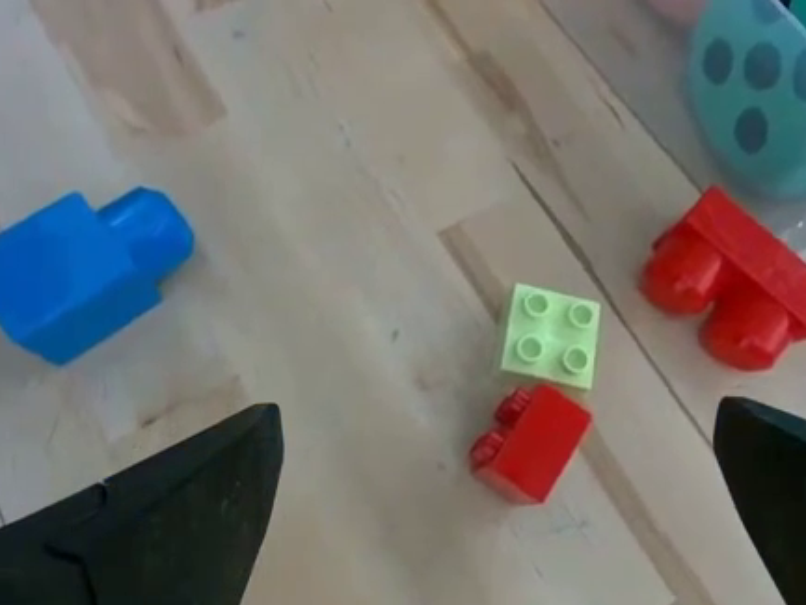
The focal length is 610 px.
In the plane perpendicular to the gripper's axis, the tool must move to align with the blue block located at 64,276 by 124 millimeters to the left and 10 millimeters up.
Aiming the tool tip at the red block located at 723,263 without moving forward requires 84 millimeters to the right and 3 millimeters up.
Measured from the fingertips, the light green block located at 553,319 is 102 millimeters away.
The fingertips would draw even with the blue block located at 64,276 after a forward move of 71 millimeters.
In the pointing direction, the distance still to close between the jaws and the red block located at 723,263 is 116 millimeters.
